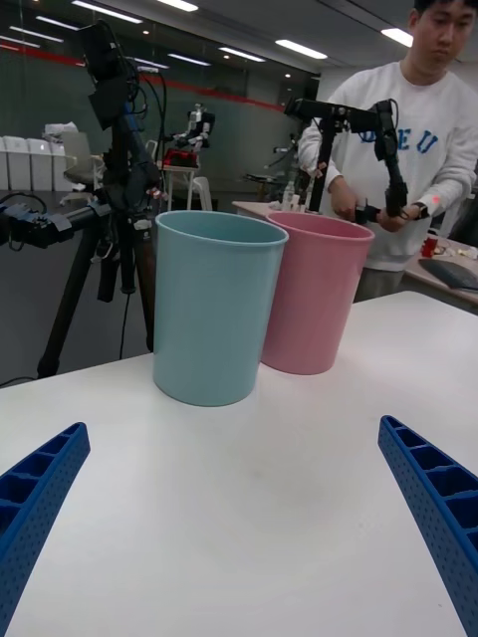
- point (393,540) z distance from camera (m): 0.35
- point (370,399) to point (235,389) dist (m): 0.20
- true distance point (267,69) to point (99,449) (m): 5.63
